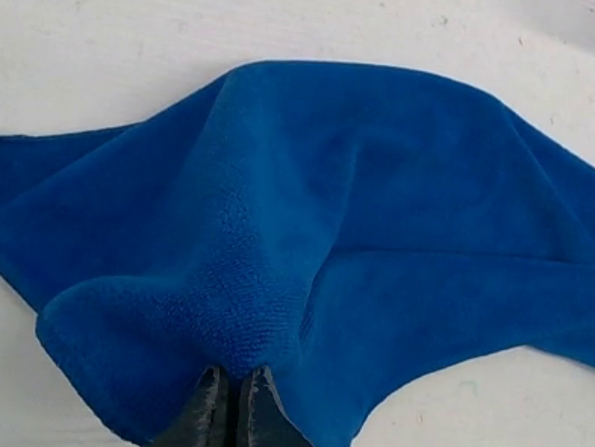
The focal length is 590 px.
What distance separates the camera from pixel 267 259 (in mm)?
185

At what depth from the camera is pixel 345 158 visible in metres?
0.296

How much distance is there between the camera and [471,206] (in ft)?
1.080

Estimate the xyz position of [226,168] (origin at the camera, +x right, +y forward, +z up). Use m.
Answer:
(-0.026, 0.215, 0.019)

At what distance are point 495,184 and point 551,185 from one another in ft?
0.128

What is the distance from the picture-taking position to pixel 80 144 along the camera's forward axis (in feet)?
0.832

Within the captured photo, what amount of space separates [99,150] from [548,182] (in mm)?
248

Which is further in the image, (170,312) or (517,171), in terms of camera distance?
(517,171)

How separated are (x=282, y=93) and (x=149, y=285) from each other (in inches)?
5.46

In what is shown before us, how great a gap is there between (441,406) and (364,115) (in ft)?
0.538

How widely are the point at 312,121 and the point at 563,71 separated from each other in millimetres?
204

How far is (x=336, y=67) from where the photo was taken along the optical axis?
0.299 m

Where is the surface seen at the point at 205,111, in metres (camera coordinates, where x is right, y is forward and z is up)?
(-0.041, 0.261, 0.049)

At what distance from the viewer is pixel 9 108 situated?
0.254 meters

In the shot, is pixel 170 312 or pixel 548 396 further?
pixel 548 396

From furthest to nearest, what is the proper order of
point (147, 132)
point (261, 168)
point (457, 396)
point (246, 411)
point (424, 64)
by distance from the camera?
point (424, 64) > point (457, 396) > point (147, 132) > point (261, 168) > point (246, 411)

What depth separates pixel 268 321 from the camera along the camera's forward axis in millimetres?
167

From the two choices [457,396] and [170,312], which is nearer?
[170,312]

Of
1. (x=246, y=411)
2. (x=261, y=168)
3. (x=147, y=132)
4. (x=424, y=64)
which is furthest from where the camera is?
(x=424, y=64)

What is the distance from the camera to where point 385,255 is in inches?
11.87

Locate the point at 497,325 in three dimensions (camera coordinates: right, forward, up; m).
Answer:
(0.108, 0.321, -0.055)

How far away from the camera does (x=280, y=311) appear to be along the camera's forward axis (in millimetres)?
173

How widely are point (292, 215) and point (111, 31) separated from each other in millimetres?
122
